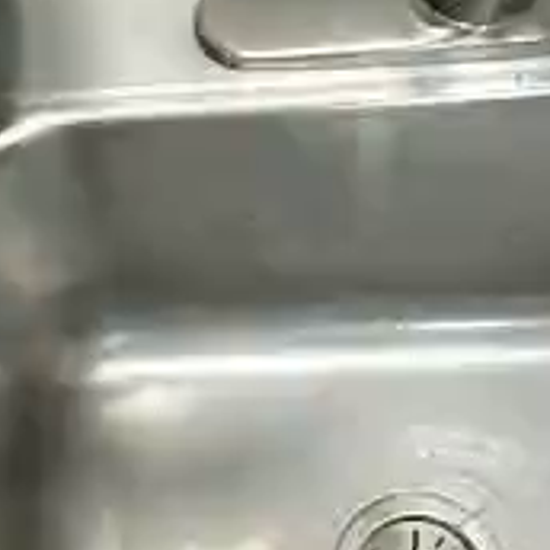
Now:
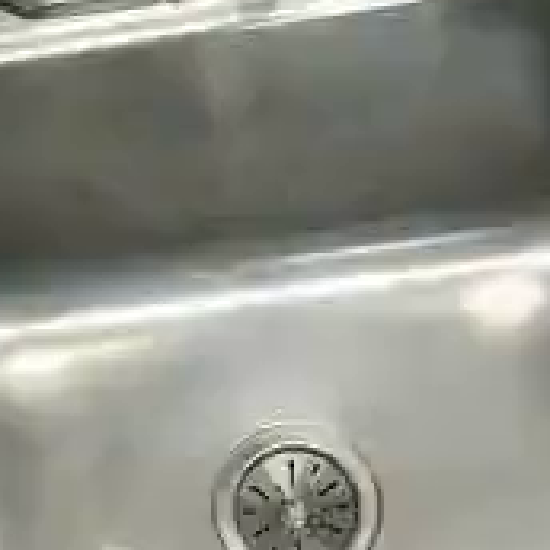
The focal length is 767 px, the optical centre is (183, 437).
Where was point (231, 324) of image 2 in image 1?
[371, 383]
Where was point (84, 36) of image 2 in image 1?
[289, 93]
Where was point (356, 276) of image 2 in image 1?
[507, 347]
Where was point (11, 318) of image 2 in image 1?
[148, 356]
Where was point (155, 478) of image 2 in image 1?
[278, 535]
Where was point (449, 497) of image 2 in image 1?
out of view
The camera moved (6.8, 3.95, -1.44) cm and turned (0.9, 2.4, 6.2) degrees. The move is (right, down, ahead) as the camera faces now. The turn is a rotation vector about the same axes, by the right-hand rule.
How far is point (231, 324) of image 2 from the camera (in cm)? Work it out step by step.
Same point in image 1: (371, 383)
Lens distortion: small
Without the rotation = (371, 383) rotated by (-0.9, -2.4, -6.2) degrees = (331, 377)
Disparity in x = 331 - 231 = 100 px
Pixels from centre = 331 - 183 = 148 px
Depth = (focal length * move right - pixels from centre * move ahead) / disparity = (767 * 6.8 - 148 * (-1.44)) / 100 = (5215.6 - (-213.12)) / 100 = 5428.72 / 100 = 54.3 cm
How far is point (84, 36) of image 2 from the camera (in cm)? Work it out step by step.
Same point in image 1: (289, 93)
Lens distortion: small
Without the rotation = (289, 93) rotated by (-0.9, -2.4, -6.2) degrees = (219, 101)
Disparity in x = 219 - 84 = 135 px
Pixels from centre = 219 - 183 = 36 px
Depth = (focal length * move right - pixels from centre * move ahead) / disparity = (767 * 6.8 - 36 * (-1.44)) / 135 = (5215.6 - (-51.84)) / 135 = 5267.44 / 135 = 39.0 cm
